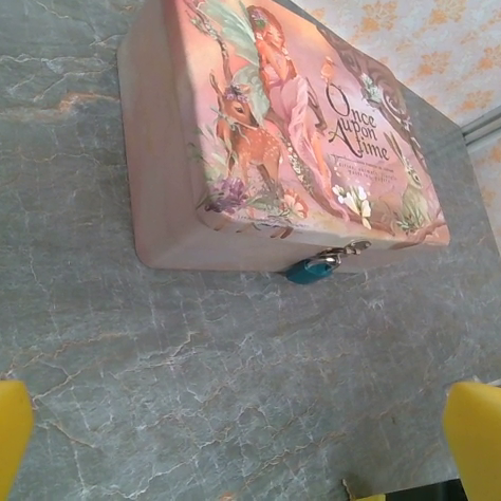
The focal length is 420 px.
range to the padlock at pixel (x=309, y=270) from gripper tips (cm)	20.8
